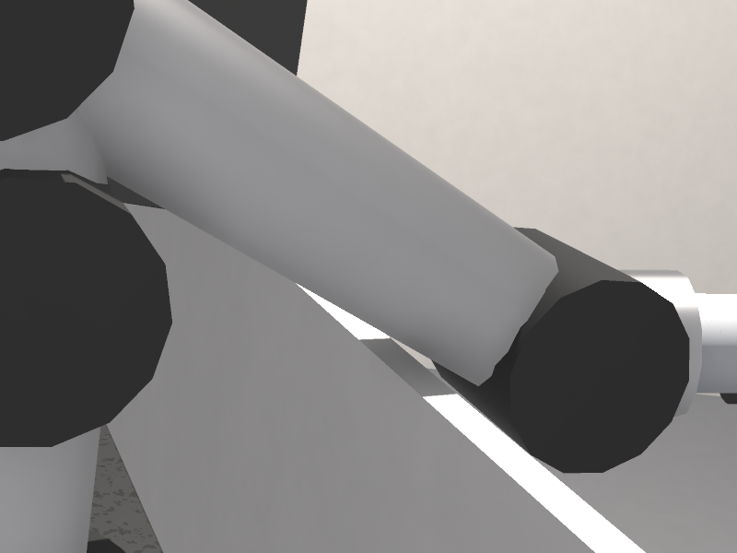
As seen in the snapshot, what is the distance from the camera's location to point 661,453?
145.20 inches

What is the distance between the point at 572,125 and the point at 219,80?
3.651m

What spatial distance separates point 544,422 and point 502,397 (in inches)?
0.96

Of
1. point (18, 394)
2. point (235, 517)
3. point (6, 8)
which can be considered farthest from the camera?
point (235, 517)

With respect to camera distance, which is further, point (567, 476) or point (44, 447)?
point (567, 476)

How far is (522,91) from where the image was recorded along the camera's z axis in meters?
3.967

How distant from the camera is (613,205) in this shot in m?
4.124

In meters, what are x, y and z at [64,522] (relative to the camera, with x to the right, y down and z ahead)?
(-0.122, 0.099, 0.489)

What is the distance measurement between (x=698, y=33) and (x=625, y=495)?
1.615 m

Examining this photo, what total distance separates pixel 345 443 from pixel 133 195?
0.963 ft

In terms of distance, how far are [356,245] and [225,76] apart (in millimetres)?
97

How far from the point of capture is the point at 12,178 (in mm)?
422

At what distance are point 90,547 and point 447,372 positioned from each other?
217mm

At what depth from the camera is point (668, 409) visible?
621mm

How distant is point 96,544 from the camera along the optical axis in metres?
0.560

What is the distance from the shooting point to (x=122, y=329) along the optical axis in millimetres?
451

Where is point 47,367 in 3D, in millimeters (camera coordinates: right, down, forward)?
(-117, 33, 445)

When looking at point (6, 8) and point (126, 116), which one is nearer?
point (6, 8)

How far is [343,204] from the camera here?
1.688 feet

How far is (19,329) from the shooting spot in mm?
437

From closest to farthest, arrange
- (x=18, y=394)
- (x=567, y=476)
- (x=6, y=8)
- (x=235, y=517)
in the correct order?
1. (x=6, y=8)
2. (x=18, y=394)
3. (x=235, y=517)
4. (x=567, y=476)

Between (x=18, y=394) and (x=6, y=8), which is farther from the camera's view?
(x=18, y=394)

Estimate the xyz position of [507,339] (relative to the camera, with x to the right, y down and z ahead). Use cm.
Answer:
(6.7, 3.0, 58.6)
